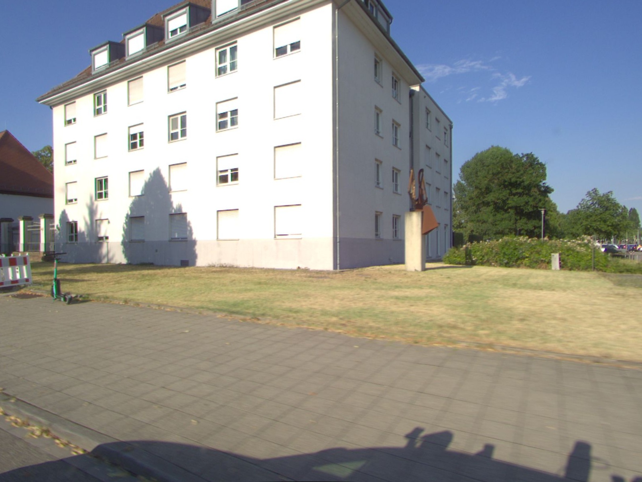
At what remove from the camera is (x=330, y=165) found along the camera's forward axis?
17045 mm

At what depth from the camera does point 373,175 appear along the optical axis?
68.2 ft

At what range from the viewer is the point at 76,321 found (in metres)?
7.52

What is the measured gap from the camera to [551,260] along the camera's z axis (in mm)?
20847

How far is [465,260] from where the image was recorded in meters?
22.9

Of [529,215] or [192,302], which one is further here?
[529,215]

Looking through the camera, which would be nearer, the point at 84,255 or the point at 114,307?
the point at 114,307

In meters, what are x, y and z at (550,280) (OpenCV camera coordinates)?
(8.57, 1.42, 15.07)

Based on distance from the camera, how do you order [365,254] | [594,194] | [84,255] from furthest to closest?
[594,194]
[84,255]
[365,254]

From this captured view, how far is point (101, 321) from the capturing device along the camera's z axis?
7.60 metres

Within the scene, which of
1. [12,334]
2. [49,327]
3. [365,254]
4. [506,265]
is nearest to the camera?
[12,334]

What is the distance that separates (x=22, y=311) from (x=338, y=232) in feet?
37.8

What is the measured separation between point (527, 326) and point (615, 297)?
6.03 metres

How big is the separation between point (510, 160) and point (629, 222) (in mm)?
35878

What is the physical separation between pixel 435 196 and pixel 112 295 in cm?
2660

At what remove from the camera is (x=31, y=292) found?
11.8 meters

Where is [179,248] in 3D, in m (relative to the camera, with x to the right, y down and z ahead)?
(-7.93, 0.43, 21.81)

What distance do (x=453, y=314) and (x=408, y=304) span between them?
1.34 m

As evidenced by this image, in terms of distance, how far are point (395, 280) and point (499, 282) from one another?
3.55m

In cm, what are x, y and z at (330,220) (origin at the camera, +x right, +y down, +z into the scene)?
(41, -83, 1698)

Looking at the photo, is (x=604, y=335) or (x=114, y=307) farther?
(x=114, y=307)

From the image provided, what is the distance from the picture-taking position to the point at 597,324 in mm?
6707

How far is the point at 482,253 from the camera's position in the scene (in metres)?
22.5
